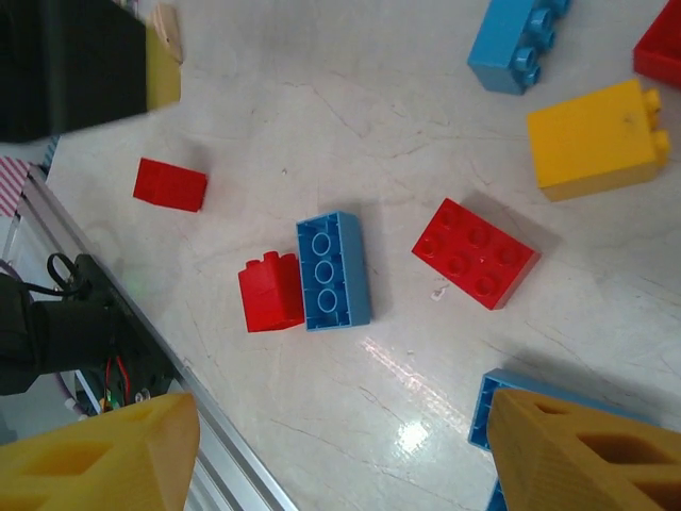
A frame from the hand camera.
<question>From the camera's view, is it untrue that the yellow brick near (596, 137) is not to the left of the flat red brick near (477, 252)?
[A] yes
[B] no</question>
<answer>B</answer>
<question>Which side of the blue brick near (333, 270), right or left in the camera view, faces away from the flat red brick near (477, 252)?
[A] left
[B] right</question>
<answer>A</answer>
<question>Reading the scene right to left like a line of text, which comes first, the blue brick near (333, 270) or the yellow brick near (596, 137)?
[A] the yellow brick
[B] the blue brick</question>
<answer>A</answer>
